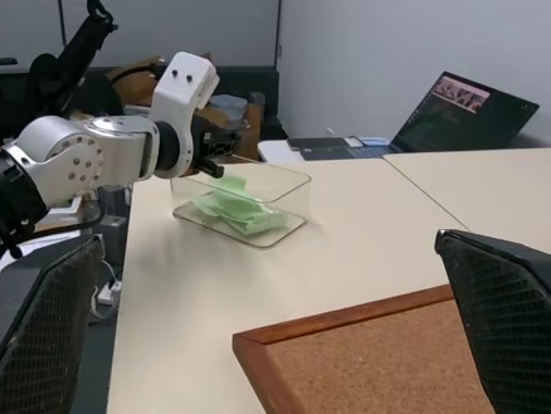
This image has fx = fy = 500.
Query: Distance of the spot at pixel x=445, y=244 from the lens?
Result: Roughly 4.2 in
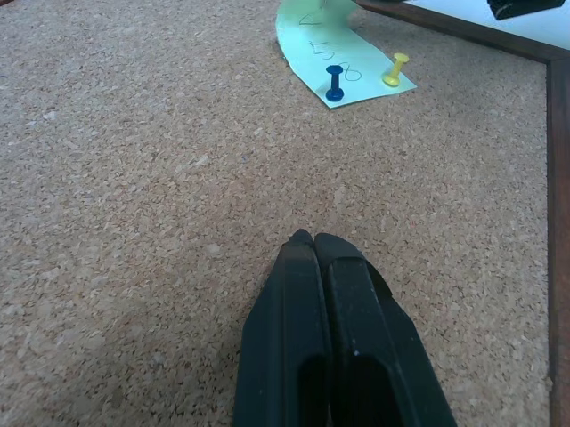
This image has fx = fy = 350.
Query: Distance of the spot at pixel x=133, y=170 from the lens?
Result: Roughly 4.6 in
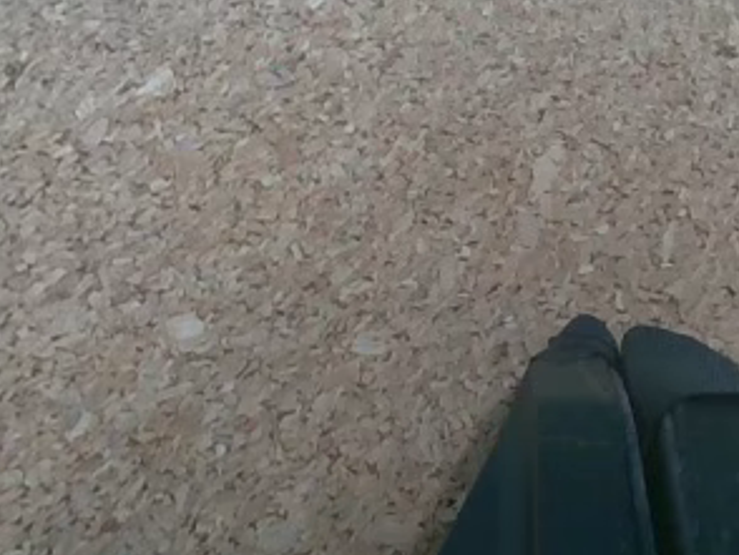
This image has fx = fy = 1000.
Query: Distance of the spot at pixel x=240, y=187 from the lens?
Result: Roughly 4.6 in
